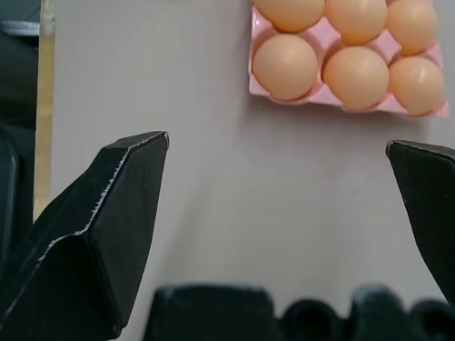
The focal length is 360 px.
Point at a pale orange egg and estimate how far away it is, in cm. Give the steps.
Pixel: (417, 81)
Opposite edges: (398, 60), (437, 107)
Size in pixels = √((437 - 398)² + (107 - 60)²) = 61 px
True size ≈ 3.8 cm
Distance = focal length · true size / size in pixels = 360 · 3.8 / 61 = 22.4 cm
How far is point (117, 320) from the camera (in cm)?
6.5
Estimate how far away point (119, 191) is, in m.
0.066
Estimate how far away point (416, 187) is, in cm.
8.8
